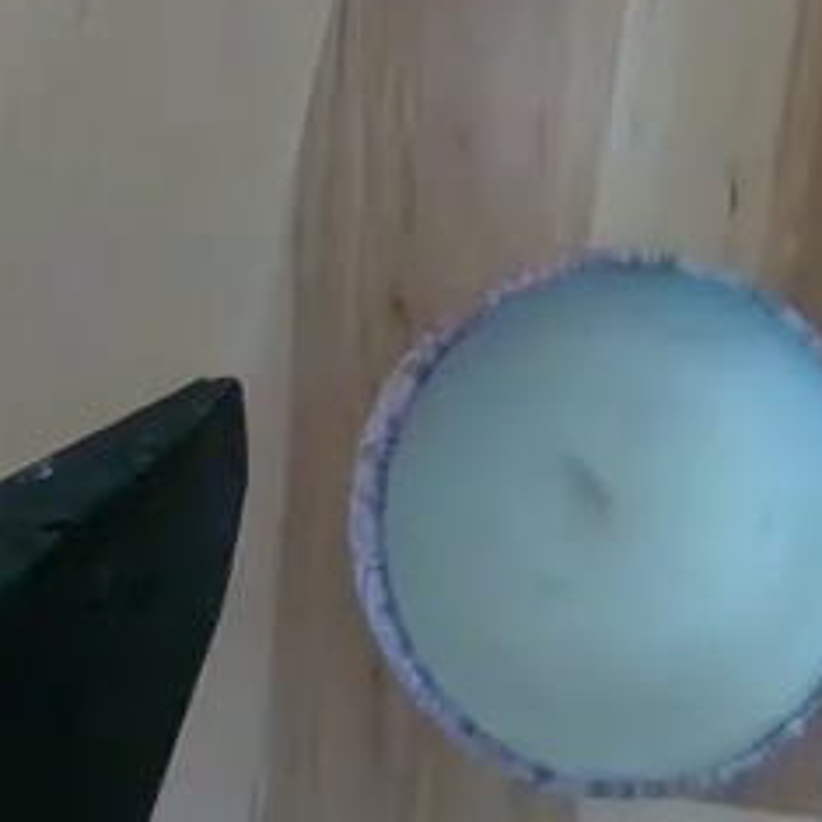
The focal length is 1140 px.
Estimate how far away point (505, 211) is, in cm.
16.5
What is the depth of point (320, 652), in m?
0.151
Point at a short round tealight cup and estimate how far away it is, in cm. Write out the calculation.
Position in the image: (613, 515)
Edge pixels: (617, 257), (617, 795)
Apparent size = 795 - 257 = 538 px
Physical size ~ 5.9 cm
Depth = focal length * physical size / apparent size = 1140 * 5.9 / 538 = 12.5 cm
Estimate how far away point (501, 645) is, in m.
0.127
